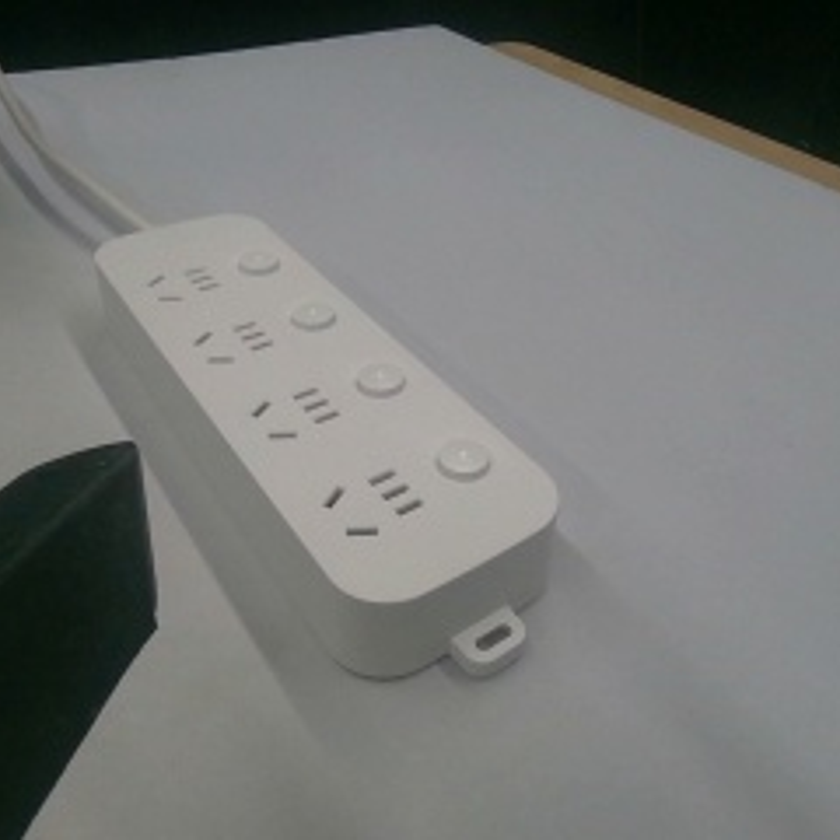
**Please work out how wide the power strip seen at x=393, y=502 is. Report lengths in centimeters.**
7.3 cm

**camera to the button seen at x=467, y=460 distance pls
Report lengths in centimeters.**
20.8 cm

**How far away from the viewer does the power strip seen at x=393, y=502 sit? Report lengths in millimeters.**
196 mm

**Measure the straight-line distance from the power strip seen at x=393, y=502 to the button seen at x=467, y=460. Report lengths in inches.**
1.0 in

